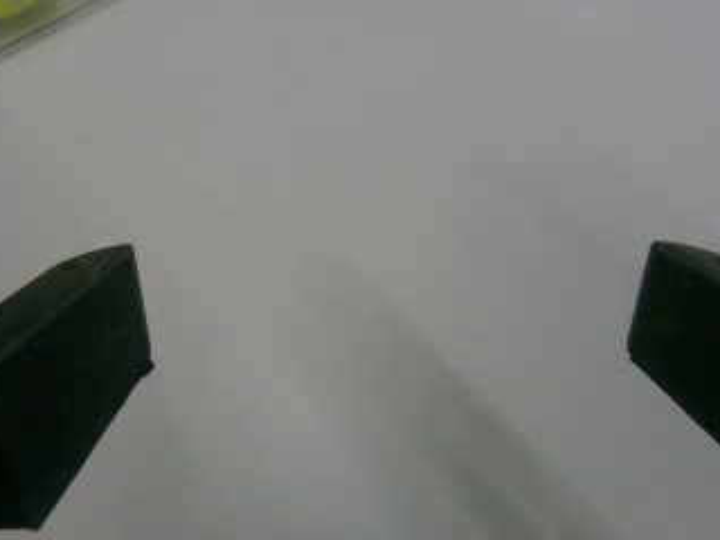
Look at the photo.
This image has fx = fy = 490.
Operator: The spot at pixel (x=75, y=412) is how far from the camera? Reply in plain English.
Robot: The depth is 69 millimetres.
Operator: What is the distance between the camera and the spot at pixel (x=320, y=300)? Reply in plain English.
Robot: Around 176 millimetres.
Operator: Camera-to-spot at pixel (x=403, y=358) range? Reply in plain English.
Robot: Looks like 162 millimetres.
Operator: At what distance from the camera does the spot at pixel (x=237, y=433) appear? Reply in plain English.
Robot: Estimated at 155 millimetres.
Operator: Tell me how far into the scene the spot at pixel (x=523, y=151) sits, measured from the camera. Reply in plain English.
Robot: That's 202 millimetres.
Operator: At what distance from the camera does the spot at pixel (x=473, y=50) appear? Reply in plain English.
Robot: Approximately 239 millimetres.
